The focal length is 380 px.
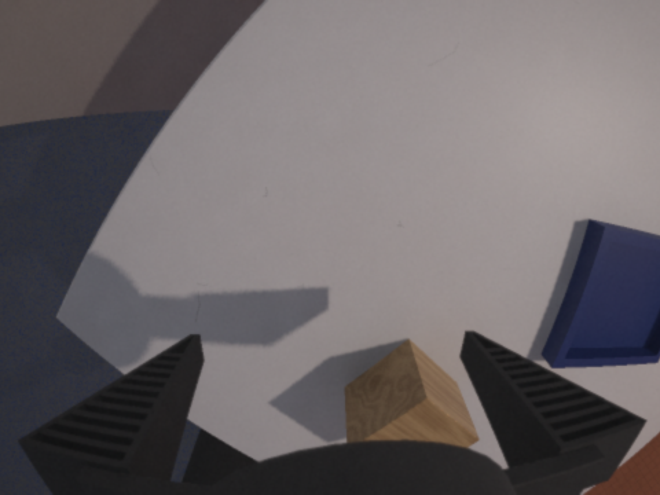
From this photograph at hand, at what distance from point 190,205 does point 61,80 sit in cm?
35.2

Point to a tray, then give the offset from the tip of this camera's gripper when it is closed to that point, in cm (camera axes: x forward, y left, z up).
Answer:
[622,299], offset (6.5, -19.7, 0.3)

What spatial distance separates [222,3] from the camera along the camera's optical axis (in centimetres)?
56.8

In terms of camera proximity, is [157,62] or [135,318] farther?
[157,62]

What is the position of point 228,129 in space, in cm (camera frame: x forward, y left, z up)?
(17.3, 4.9, 5.7)

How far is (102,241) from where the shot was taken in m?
0.193

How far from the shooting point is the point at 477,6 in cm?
15.0

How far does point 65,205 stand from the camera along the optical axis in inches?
44.25

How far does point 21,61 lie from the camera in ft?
0.853

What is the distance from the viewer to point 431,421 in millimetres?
171

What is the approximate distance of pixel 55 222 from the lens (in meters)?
1.145

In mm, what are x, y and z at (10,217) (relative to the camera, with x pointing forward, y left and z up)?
(1136, 1276, 119)

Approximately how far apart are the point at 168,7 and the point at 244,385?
1.689 ft

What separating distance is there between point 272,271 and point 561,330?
0.587ft

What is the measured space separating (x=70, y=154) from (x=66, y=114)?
843 mm

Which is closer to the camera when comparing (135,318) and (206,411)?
(135,318)

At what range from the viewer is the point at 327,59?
16.2cm

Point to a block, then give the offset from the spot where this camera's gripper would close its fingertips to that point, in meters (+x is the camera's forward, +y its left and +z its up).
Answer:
(407, 402), offset (0.035, -0.036, -0.038)

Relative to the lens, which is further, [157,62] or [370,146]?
[157,62]
